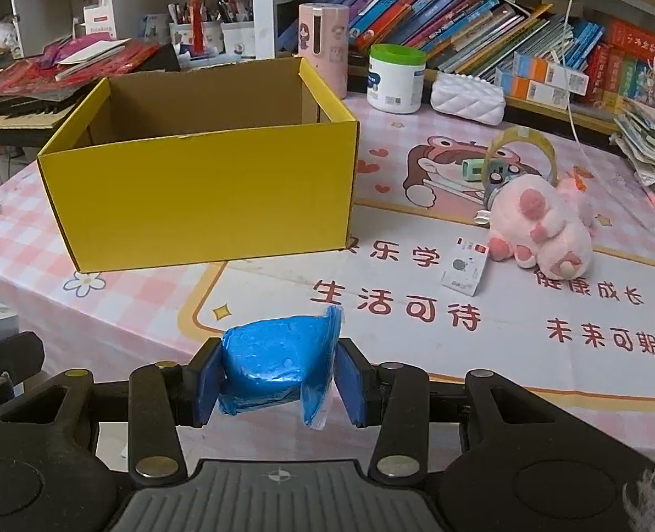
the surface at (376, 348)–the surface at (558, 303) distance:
0.178 m
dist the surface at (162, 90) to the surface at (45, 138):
0.319 m
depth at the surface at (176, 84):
0.412 m
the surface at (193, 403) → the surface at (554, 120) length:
0.781 m
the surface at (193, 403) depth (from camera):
0.090 m
